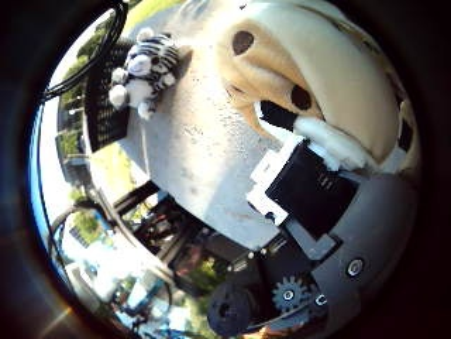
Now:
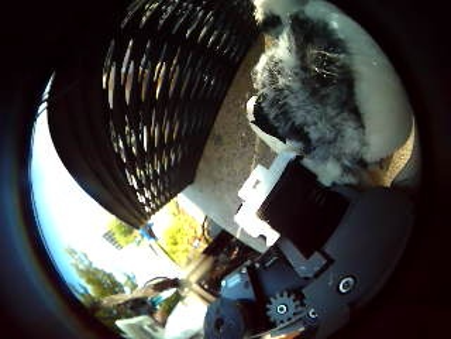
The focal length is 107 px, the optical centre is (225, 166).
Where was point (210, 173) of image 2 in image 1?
[131, 125]
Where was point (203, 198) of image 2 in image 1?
[130, 146]
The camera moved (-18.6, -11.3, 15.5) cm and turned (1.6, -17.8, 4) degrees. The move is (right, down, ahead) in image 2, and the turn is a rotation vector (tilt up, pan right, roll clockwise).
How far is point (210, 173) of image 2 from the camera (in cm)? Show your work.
In image 1: (131, 125)
Lens distortion: too large to triangulate
Estimated depth ≈ 17.9 cm
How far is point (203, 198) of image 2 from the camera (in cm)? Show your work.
In image 1: (130, 146)
Lens distortion: too large to triangulate
Estimated depth ≈ 23.5 cm
